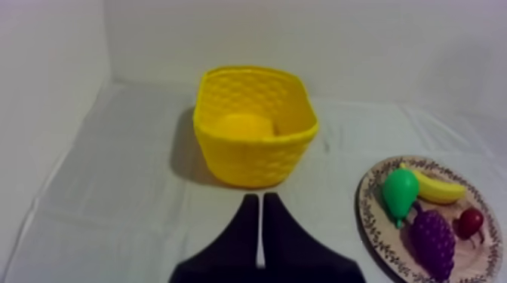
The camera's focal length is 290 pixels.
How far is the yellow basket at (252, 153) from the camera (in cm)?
42.5
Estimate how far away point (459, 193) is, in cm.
45.4
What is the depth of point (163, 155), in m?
0.520
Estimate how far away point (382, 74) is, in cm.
69.7
